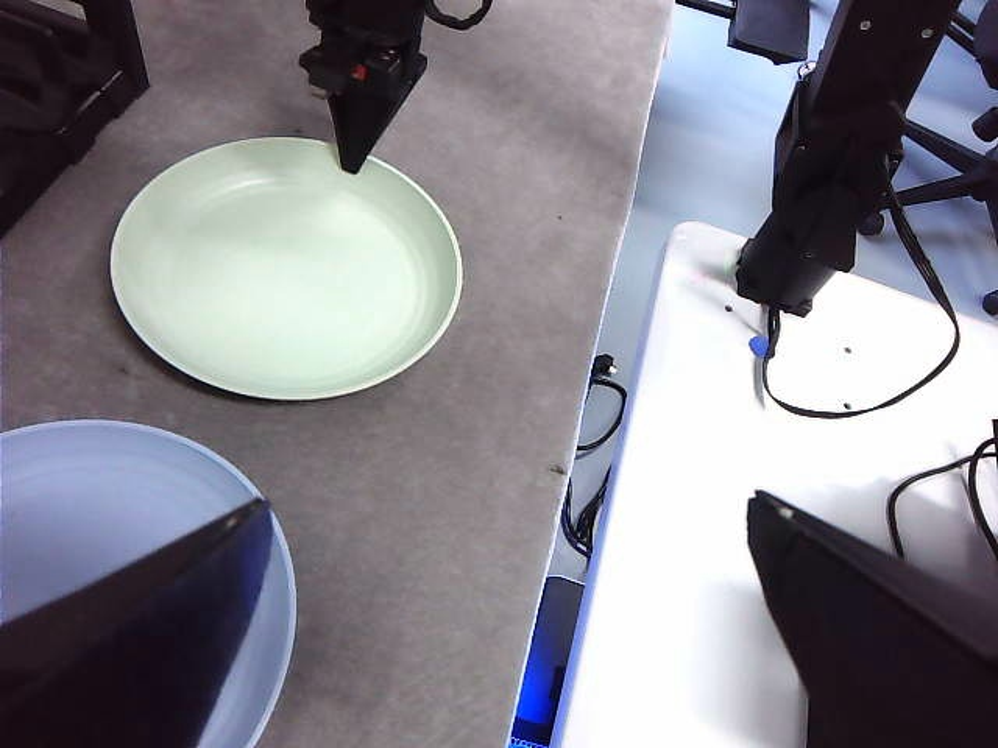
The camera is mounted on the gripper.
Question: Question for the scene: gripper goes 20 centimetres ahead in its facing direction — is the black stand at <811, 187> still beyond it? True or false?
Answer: true

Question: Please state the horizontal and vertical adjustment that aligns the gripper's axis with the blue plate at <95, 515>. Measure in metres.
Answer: left 0.201 metres, down 0.113 metres

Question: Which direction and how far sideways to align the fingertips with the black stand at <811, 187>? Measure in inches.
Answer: right 7.3 inches

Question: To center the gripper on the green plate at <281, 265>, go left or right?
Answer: left

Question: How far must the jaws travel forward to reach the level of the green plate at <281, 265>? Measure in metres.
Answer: 0.332 metres

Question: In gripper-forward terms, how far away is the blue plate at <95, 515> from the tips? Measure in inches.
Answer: 7.3 inches

